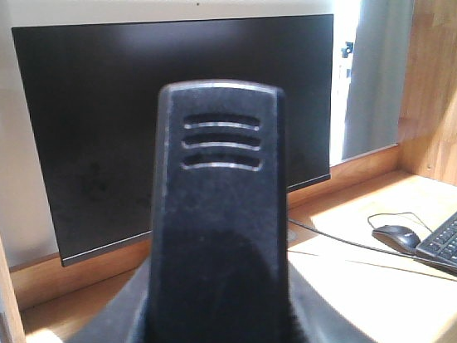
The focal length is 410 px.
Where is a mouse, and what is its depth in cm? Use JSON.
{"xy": [395, 236], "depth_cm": 86.1}
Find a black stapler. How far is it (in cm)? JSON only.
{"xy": [218, 208], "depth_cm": 9.9}
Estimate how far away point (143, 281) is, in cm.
9.9
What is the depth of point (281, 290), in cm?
9.4
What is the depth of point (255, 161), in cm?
10.3
